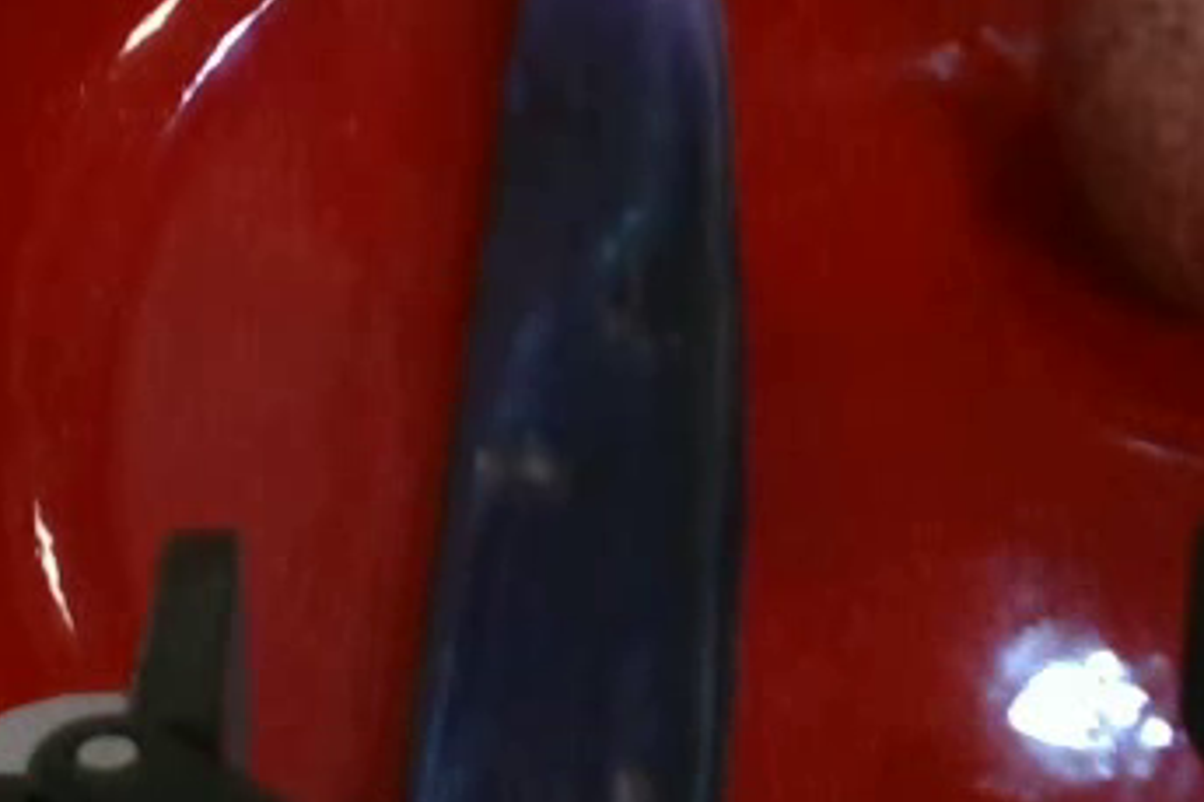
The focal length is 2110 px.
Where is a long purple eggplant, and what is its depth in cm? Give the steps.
Location: (589, 537)
Opposite edges: (481, 272), (735, 298)
Size in the image = √((735 − 481)² + (298 − 272)²) = 255 px
True size ≈ 3.2 cm
Distance = focal length × true size ÷ size in the image = 2110 × 3.2 ÷ 255 = 26.5 cm
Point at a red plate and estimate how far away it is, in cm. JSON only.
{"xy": [141, 274], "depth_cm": 30.7}
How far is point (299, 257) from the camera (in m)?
0.306
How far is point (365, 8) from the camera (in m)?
0.318
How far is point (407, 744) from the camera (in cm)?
27.9
